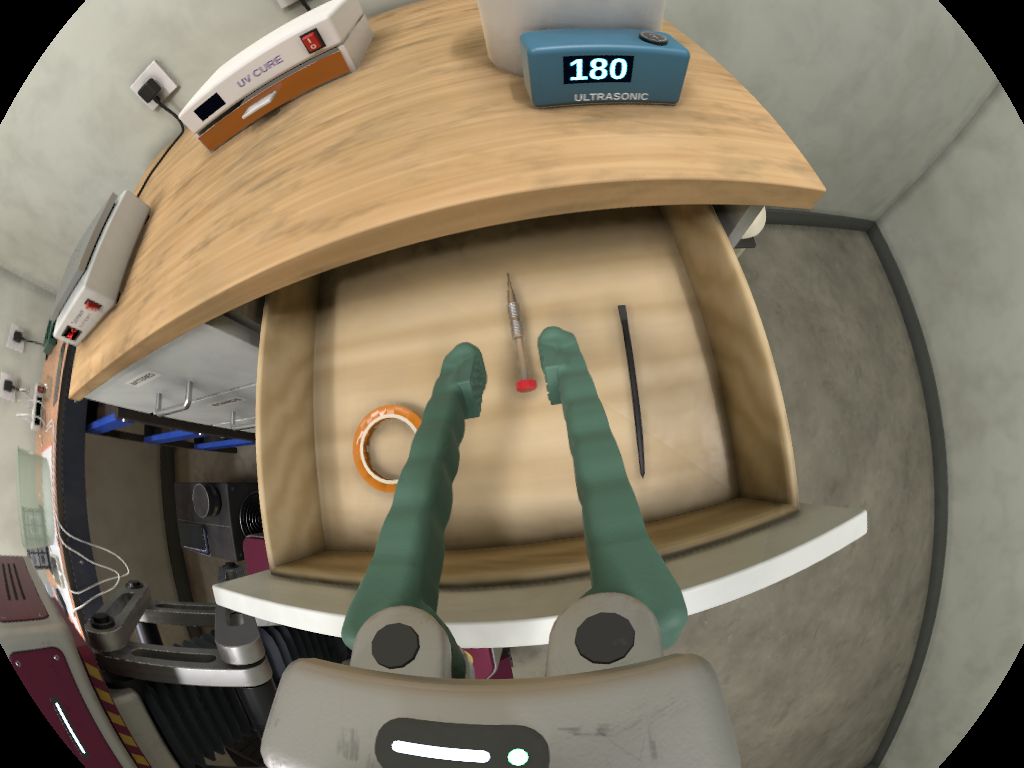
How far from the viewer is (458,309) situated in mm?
310

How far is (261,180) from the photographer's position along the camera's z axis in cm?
19.0

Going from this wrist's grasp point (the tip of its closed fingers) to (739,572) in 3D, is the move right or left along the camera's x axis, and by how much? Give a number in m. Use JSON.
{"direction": "right", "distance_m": 0.111}

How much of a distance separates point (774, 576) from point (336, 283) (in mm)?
444

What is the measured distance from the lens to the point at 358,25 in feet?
0.668

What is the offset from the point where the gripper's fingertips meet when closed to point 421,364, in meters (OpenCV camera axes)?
(-0.081, -0.005, 0.130)

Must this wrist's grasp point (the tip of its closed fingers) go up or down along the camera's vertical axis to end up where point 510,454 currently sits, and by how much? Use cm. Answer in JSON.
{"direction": "down", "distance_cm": 6.9}

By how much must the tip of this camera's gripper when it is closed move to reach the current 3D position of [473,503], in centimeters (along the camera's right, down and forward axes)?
(-3.1, 11.0, 9.8)

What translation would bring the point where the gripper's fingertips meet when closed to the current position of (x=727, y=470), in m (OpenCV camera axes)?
(0.185, 0.087, 0.078)

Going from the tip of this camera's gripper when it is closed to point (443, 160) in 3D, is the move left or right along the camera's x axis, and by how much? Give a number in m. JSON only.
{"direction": "left", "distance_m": 0.038}

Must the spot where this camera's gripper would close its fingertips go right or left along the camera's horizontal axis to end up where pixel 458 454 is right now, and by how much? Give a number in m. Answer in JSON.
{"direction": "left", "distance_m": 0.018}

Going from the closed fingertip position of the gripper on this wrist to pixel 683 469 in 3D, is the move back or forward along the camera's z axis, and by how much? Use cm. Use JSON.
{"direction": "forward", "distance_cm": 8.4}

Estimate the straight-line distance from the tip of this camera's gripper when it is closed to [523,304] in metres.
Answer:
0.144

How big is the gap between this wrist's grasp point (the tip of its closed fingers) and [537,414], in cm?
11.7

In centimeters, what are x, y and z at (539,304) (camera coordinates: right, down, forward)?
(2.5, -7.1, 30.2)

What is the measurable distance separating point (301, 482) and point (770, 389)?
387mm

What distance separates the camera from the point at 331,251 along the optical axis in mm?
168

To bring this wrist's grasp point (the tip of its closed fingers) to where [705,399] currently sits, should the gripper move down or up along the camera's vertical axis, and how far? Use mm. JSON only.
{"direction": "down", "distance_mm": 26}

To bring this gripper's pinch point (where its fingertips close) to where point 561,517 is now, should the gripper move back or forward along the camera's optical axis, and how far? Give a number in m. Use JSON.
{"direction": "forward", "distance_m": 0.088}

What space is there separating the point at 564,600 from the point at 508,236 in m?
0.310
